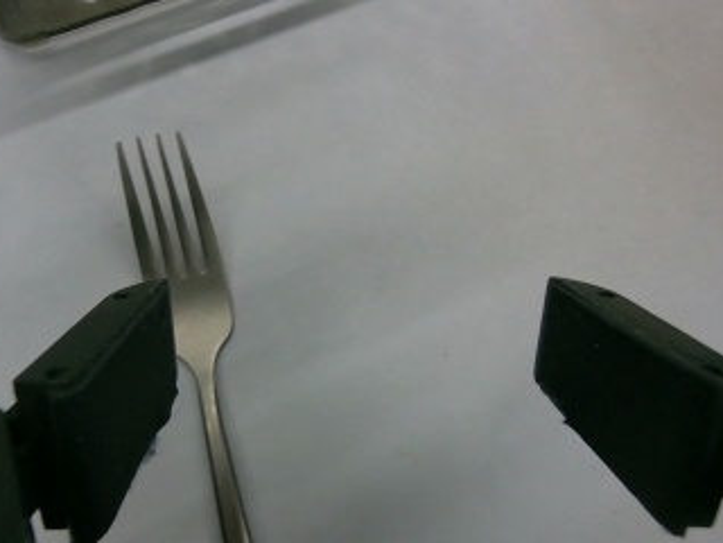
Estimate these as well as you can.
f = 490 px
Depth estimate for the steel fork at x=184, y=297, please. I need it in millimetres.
140 mm
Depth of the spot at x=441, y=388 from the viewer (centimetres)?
15.0 cm
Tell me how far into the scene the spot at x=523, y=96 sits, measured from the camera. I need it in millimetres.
180 mm
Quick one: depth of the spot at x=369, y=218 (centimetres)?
15.8 cm
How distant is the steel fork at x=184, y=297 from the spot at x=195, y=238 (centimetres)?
1.8 cm
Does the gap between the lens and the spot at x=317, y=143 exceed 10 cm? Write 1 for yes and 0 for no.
1
